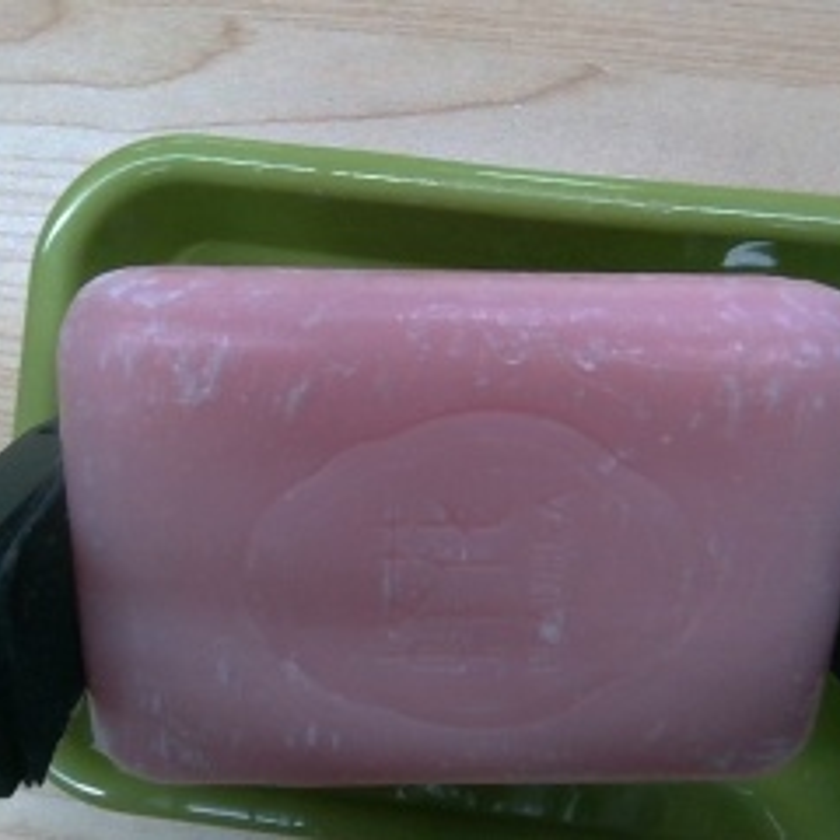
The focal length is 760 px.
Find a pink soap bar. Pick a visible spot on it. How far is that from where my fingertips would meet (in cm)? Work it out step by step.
Where the fingertips would meet: pixel (460, 478), depth ≈ 11.2 cm
Pink soap bar: pixel (467, 498), depth ≈ 6.8 cm
Ahead = object depth - fingertip depth = 6.8 - 11.2 = -4.4 cm
Right of the fingertips ≈ -0.3 cm
Down from the fingertips ≈ -0.1 cm
Total distance = sqrt(ahead^2 + right^2 + down^2) = sqrt((-4.4)^2 + (-0.3)^2 + (-0.1)^2) = 4.4 cm
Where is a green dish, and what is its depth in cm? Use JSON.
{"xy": [187, 201], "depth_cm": 10.0}
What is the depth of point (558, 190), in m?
0.091
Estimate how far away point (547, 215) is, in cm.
9.2
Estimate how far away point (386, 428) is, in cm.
6.6
